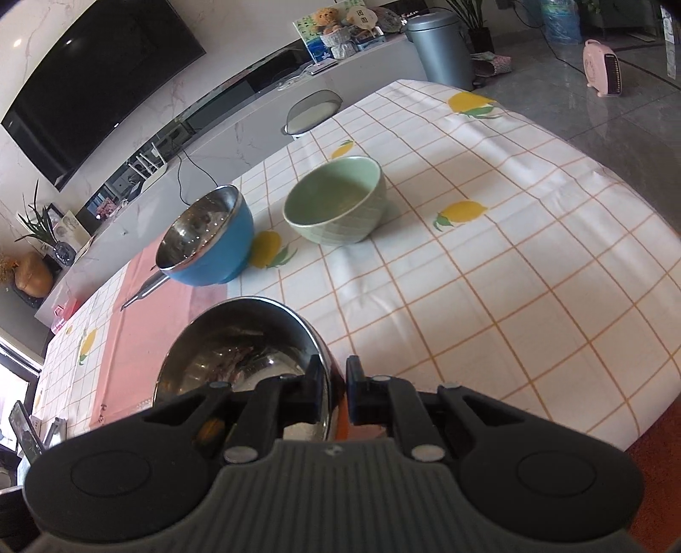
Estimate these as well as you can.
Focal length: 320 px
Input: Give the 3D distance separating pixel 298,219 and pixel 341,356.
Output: 131 millimetres
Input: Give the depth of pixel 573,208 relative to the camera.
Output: 200 millimetres
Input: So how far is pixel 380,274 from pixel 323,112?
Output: 1106 millimetres
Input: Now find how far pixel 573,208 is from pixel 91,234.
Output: 2240 millimetres
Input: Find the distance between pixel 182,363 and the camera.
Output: 167 millimetres
